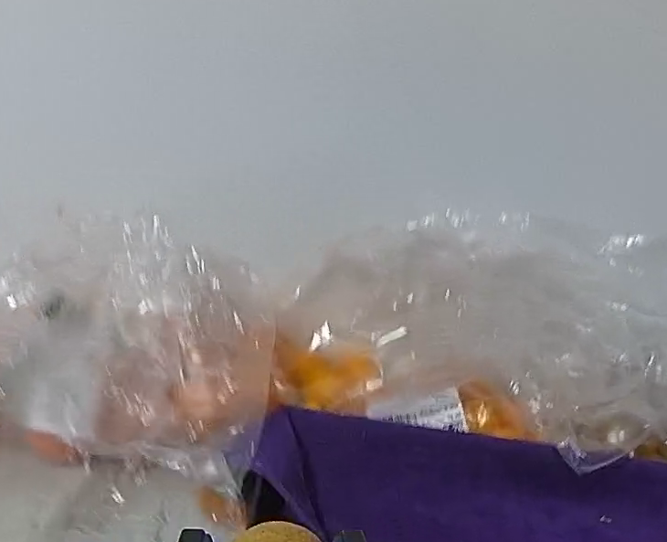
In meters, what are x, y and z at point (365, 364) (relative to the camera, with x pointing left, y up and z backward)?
(-0.018, -0.052, -0.313)

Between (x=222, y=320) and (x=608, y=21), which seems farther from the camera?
(x=608, y=21)

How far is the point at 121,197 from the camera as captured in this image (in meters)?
0.354

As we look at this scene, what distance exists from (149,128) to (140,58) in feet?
0.153

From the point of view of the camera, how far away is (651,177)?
0.373 metres

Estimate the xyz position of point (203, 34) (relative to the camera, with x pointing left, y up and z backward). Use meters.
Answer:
(0.075, 0.151, -0.323)

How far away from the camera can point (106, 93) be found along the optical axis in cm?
32.9

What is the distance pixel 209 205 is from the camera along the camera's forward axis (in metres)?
0.360

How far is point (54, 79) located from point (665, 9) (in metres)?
0.422

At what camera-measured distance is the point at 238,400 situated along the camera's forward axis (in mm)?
274

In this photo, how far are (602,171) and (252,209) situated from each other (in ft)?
0.811

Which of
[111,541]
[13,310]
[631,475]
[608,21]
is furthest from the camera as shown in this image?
[608,21]

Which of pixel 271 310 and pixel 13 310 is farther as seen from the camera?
pixel 271 310

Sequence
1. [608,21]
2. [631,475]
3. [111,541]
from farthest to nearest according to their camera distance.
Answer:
[608,21]
[631,475]
[111,541]

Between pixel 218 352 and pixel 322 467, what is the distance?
8.1 centimetres

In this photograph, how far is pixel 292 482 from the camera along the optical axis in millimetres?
241

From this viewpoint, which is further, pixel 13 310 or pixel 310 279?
pixel 310 279

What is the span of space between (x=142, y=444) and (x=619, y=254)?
1.000ft

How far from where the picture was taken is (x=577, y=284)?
35.4cm

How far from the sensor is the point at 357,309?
13.45 inches

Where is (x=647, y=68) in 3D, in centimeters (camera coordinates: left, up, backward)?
(-22.5, 15.9, -34.4)

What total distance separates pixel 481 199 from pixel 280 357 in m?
0.173

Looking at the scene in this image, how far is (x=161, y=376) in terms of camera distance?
10.53 inches
